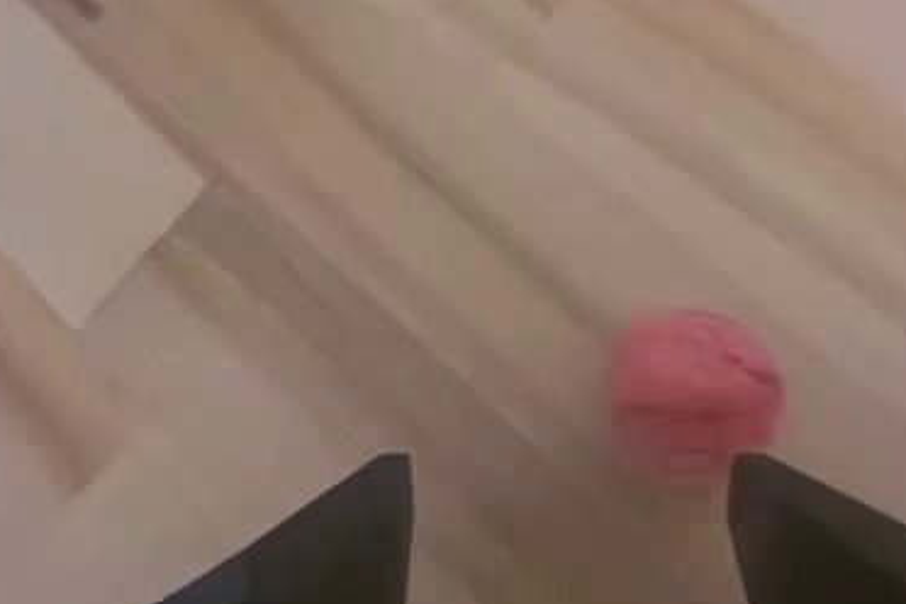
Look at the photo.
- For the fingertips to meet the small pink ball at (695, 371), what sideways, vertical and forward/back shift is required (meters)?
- Right by 0.019 m, up by 0.008 m, forward by 0.019 m
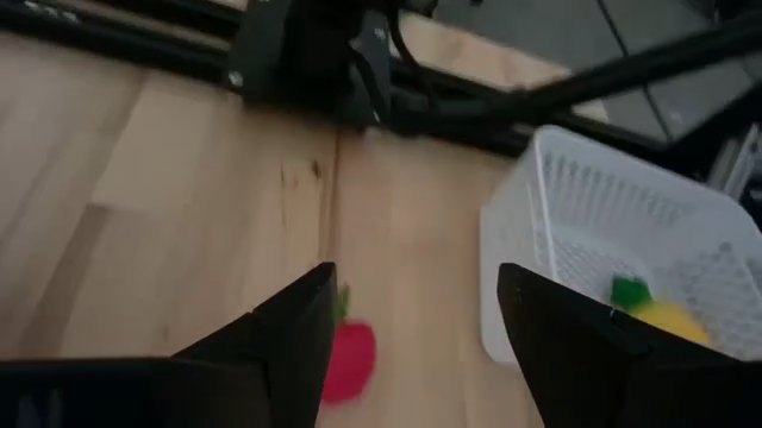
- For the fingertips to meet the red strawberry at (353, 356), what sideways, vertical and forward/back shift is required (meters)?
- Left by 0.027 m, down by 0.081 m, forward by 0.068 m
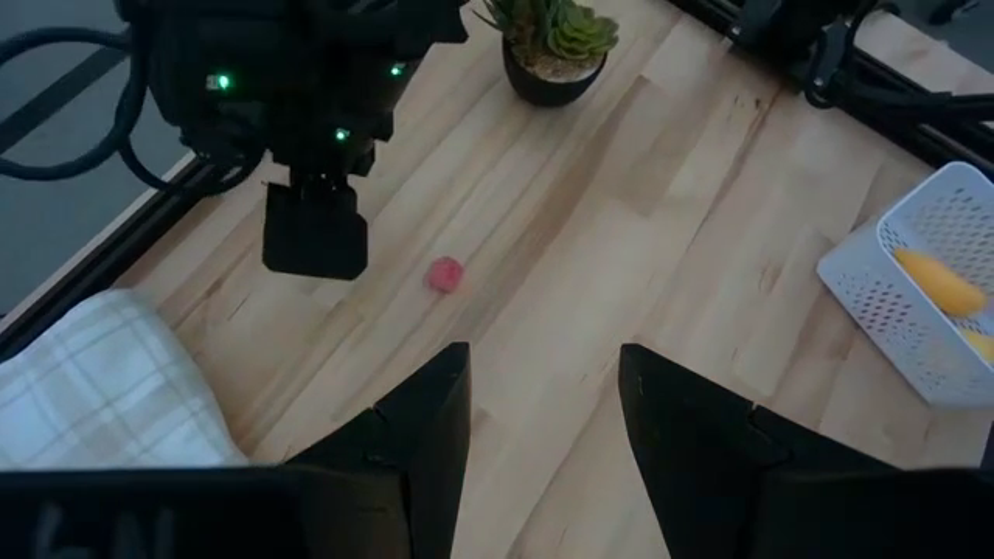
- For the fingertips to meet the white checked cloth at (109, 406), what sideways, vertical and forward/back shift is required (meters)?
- Left by 0.273 m, down by 0.135 m, forward by 0.188 m
